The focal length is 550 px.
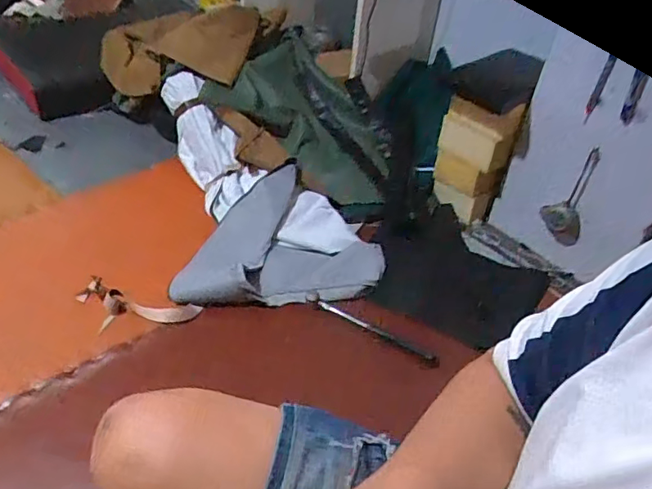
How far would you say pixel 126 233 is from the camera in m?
1.413

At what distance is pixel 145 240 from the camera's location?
143.5 centimetres

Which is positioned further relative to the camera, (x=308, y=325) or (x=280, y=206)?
(x=280, y=206)

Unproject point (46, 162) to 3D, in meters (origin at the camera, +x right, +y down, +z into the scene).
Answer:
(-0.764, -0.224, 1.492)

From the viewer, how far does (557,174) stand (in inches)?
44.78

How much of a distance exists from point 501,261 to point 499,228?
0.091m

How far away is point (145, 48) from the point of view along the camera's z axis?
56.52 inches

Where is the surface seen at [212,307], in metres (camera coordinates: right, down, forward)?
(-0.220, 0.123, 1.058)

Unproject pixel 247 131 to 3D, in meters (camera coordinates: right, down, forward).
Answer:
(-0.182, -0.262, 1.266)

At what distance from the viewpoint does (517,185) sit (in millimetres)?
1173

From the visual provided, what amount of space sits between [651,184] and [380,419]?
26.16 inches

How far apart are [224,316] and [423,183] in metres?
0.563

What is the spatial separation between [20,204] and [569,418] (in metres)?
1.308

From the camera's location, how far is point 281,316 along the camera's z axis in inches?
41.14

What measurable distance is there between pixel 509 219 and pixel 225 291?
0.643 meters

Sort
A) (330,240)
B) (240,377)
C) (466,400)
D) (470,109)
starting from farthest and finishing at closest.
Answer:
(330,240)
(470,109)
(240,377)
(466,400)

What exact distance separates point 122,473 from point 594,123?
1024 millimetres

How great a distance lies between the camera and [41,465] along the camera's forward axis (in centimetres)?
81.1

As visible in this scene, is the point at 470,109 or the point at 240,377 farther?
the point at 470,109

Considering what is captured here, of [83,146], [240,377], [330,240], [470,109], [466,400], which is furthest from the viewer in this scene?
[83,146]

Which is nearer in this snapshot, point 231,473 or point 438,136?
point 231,473

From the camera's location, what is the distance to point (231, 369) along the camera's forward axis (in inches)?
38.45

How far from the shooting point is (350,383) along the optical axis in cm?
98.5
